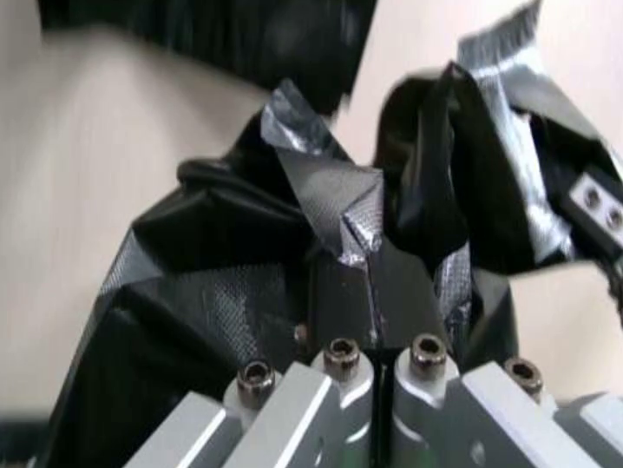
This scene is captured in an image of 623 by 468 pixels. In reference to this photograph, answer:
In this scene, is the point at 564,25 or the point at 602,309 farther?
the point at 602,309

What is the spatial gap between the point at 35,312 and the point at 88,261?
0.211 feet

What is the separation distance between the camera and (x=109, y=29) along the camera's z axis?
14.53 inches

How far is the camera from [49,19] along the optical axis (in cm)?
27.5

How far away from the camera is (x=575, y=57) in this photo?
590 mm

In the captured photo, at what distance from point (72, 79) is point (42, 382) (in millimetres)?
246

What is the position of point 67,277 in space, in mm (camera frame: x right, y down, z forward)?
(-245, 33, 427)

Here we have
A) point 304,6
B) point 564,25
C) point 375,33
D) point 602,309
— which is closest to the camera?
point 304,6

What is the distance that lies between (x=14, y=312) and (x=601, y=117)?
80.7cm

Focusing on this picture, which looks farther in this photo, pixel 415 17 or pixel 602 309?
pixel 602 309

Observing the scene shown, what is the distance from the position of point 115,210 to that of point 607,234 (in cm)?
40.5

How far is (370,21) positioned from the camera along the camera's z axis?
369mm

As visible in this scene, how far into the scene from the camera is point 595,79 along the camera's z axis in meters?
0.620

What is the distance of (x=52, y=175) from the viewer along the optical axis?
0.392 m

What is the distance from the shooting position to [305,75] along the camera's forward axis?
0.372m

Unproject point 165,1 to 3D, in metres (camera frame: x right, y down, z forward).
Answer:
(-0.123, -0.146, 0.355)

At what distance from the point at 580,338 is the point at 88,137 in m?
0.905

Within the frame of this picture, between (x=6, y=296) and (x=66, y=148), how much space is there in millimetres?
128

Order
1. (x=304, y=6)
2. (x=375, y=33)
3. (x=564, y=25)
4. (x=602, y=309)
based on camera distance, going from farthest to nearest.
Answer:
(x=602, y=309) > (x=564, y=25) > (x=375, y=33) > (x=304, y=6)

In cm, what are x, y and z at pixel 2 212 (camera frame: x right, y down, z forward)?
(-28.1, -1.5, 38.5)

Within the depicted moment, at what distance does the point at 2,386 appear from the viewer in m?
0.437

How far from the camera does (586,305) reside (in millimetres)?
815
